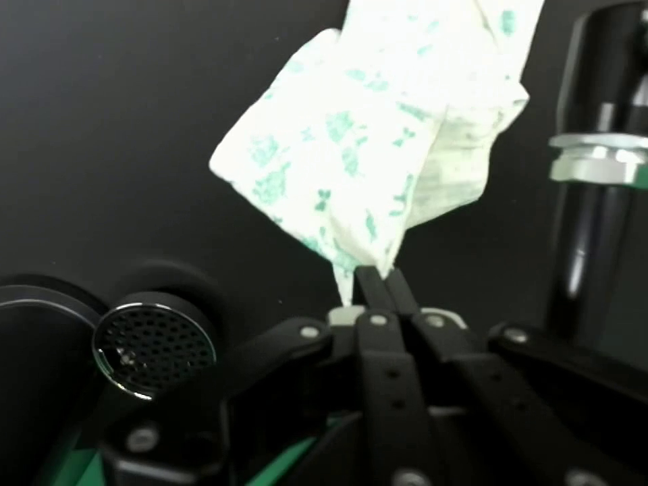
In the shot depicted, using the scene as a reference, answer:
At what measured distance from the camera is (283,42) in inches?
11.16

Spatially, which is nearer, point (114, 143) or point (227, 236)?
point (114, 143)

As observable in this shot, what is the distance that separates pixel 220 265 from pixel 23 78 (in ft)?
0.559

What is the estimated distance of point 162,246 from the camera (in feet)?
1.132

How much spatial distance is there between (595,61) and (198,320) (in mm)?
271

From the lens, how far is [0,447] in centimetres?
26.2

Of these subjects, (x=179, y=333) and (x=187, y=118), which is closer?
(x=187, y=118)

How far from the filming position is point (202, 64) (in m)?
0.289

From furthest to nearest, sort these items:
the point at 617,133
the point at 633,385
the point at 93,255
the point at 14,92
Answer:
the point at 93,255 > the point at 14,92 > the point at 617,133 > the point at 633,385

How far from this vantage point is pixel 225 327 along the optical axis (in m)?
0.379

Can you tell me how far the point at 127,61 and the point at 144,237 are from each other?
0.386 ft

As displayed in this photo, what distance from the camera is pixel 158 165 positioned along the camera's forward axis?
0.317 m

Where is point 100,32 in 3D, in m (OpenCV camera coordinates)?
(-0.129, -0.122, 0.279)

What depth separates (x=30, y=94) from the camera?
0.294 m

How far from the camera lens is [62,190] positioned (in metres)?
0.324

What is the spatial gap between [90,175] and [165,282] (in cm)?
9.2

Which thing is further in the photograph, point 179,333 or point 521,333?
point 179,333

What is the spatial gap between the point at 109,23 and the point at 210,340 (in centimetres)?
20.9

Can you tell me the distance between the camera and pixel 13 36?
0.915 feet

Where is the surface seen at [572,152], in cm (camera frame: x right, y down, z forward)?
(7.6, -2.8, 15.9)

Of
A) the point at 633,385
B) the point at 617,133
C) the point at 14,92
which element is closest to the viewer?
the point at 633,385

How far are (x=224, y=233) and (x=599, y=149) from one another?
24.3 centimetres

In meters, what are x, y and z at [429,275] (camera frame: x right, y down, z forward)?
(0.075, 0.023, 0.359)
